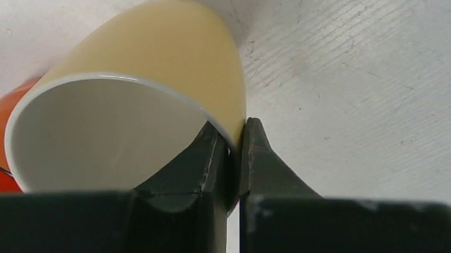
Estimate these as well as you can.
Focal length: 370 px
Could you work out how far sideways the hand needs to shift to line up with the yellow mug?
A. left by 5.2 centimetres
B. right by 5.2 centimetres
A

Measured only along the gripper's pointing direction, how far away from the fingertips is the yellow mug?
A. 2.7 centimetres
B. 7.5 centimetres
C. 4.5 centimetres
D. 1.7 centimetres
A

